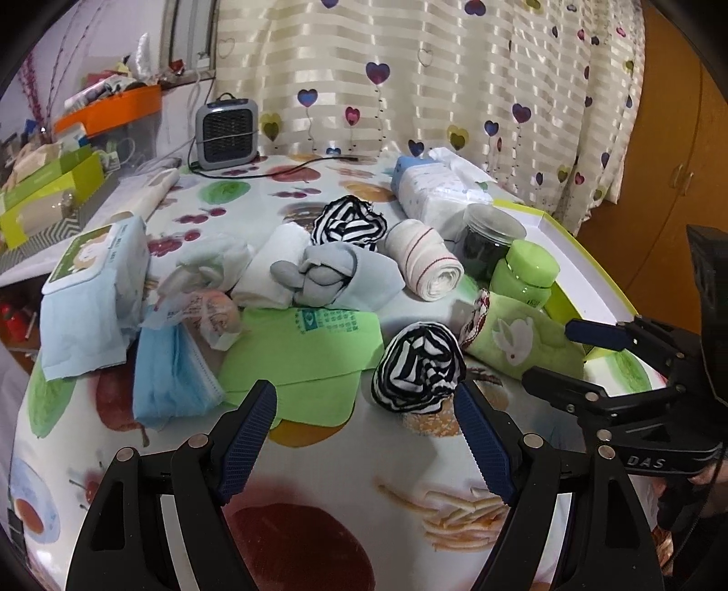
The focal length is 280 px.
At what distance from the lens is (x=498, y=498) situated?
0.124 metres

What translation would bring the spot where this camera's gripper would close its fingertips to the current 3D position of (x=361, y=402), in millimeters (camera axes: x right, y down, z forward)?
(-1, 22, 34)

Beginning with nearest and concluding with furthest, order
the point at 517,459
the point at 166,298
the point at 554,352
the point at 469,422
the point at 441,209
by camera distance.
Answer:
1. the point at 517,459
2. the point at 469,422
3. the point at 166,298
4. the point at 554,352
5. the point at 441,209

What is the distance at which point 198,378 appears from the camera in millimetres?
134

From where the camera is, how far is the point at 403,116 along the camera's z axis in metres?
0.596

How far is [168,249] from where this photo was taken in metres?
0.244

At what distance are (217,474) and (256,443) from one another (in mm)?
26

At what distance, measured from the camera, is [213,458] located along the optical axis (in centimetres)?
6.5

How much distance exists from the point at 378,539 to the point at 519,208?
474mm

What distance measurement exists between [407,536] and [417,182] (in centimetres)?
32.8

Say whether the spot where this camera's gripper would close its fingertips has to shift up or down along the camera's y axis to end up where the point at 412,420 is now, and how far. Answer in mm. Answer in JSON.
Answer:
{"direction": "down", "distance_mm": 33}

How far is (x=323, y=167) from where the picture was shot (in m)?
0.460

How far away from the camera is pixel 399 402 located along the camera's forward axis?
14.8cm

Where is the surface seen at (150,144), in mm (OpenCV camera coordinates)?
(-557, -430, 478)

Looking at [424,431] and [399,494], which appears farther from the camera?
[424,431]

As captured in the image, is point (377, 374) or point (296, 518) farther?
point (377, 374)

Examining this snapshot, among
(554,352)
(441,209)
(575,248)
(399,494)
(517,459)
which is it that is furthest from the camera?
(575,248)

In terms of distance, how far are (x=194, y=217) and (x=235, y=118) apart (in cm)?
23.6

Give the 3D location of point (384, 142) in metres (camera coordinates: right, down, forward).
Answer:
(0.056, -0.445, 0.656)

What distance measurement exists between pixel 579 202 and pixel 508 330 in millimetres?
1005

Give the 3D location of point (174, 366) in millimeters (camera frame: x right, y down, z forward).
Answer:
(-104, 32, 128)

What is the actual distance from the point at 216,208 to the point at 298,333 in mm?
243

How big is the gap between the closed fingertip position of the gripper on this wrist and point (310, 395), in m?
0.047

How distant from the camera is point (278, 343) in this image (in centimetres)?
18.1

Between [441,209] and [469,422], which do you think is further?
[441,209]

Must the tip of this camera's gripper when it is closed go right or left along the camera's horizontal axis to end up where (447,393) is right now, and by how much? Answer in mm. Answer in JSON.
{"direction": "right", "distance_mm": 50}

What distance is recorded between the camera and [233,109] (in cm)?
35.8
